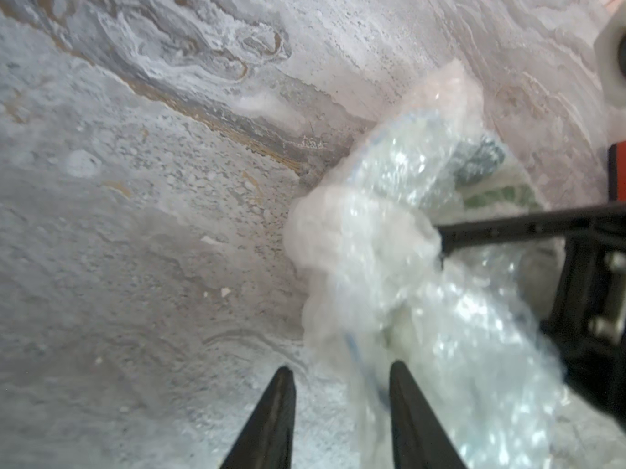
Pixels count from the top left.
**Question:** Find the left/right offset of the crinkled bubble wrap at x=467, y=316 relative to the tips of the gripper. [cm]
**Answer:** 4.1cm right

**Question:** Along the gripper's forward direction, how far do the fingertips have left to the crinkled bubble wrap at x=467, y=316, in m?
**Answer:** 0.013m

